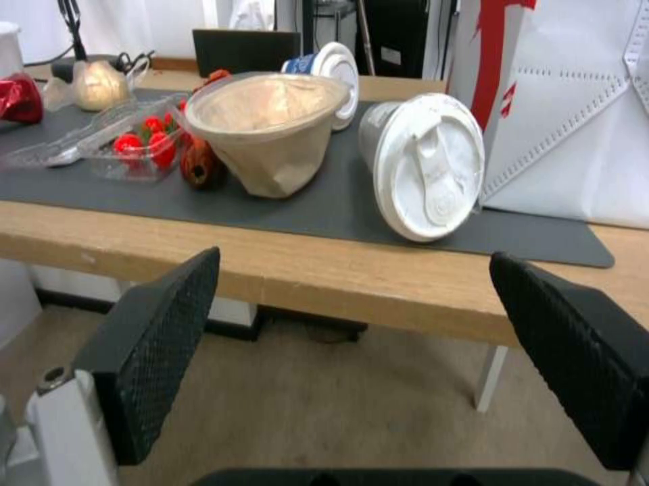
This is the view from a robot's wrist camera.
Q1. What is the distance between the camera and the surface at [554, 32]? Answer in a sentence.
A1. The estimated depth of the surface at [554, 32] from the camera is 25.7cm.

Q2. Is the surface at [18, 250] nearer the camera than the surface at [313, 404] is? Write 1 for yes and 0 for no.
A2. 1

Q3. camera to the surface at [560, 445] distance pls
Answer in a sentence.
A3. In this image, the depth of the surface at [560, 445] is roughly 102.1cm.

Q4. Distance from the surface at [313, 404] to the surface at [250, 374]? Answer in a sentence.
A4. The Euclidean distance from the surface at [250, 374] to the surface at [313, 404] measures 25.7cm.

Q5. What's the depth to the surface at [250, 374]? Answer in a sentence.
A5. The depth at the surface at [250, 374] is 122.7cm.

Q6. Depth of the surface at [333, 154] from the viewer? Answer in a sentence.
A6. From the viewpoint of this photo, the surface at [333, 154] is 42.5cm away.

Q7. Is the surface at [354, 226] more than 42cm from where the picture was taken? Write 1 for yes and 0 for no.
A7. 0

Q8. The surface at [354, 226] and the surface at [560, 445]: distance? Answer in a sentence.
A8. From the surface at [354, 226] to the surface at [560, 445] it is 111.9cm.

